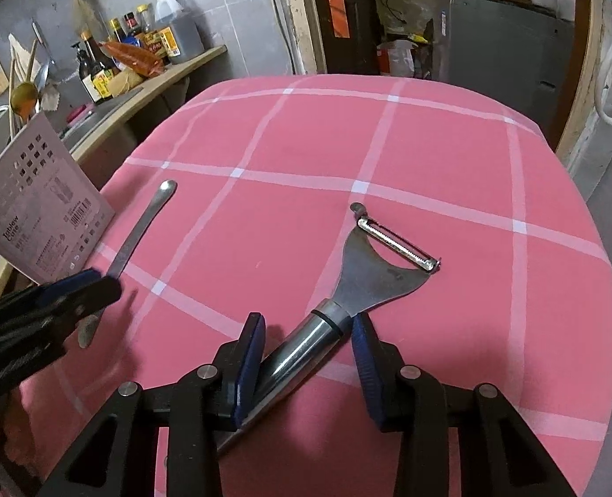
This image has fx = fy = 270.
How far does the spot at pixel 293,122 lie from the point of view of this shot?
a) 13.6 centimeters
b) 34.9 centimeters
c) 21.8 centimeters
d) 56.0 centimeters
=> c
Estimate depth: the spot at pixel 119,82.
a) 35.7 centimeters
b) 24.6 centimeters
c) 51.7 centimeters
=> c
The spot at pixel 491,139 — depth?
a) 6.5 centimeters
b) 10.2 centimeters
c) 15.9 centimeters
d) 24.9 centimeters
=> c
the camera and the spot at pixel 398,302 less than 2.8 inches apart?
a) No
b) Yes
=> a
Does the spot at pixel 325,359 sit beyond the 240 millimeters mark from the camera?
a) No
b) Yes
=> a
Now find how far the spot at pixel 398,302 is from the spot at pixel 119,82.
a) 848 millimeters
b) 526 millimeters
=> a
